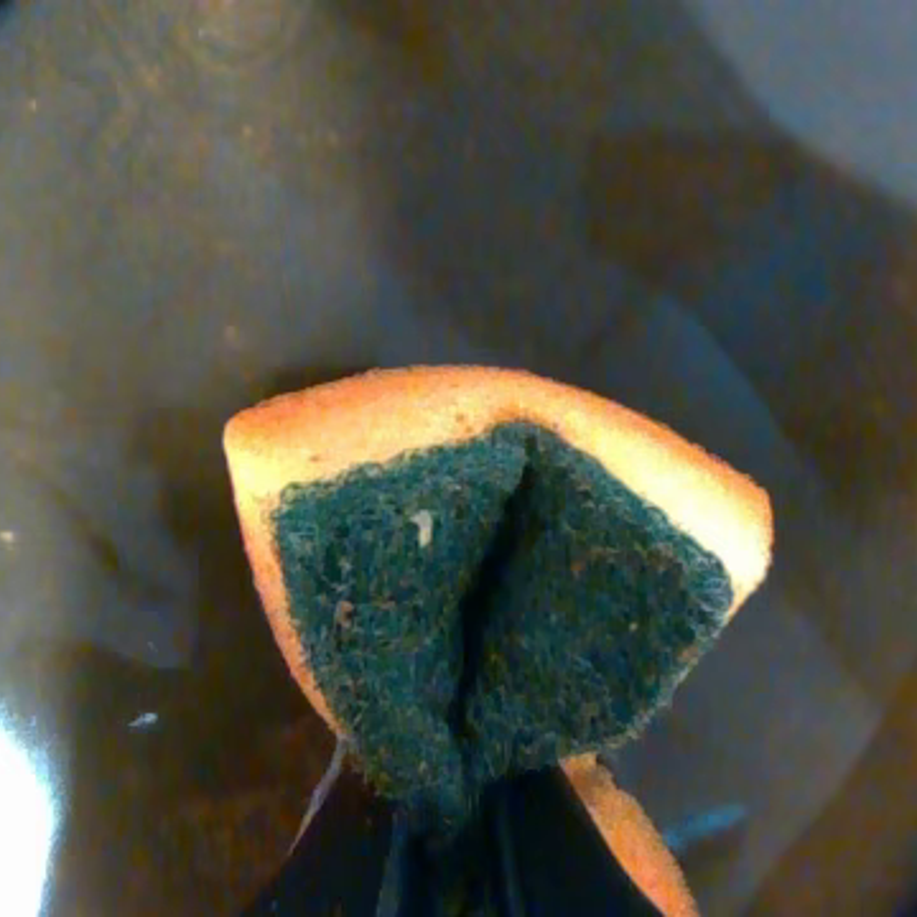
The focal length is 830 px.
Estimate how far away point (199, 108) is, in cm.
9.8
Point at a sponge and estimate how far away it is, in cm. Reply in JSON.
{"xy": [508, 546], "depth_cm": 7.8}
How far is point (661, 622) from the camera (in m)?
0.072
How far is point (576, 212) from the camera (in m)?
0.109
